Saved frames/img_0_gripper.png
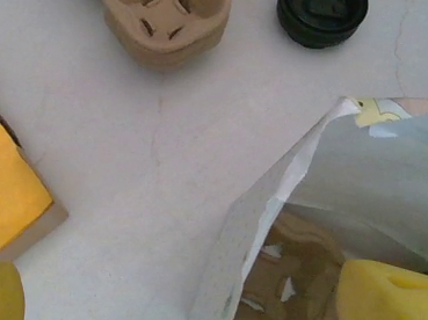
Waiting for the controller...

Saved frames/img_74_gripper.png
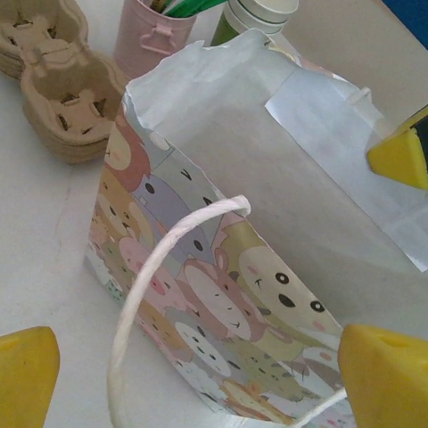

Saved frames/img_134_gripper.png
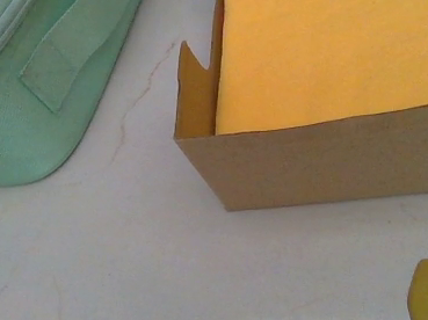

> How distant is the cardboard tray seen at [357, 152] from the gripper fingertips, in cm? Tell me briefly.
Around 9.2 cm to the cardboard tray seen at [357, 152].
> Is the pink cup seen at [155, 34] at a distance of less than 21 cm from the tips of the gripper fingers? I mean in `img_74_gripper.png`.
no
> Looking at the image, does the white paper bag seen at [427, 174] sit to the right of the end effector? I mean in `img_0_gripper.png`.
yes
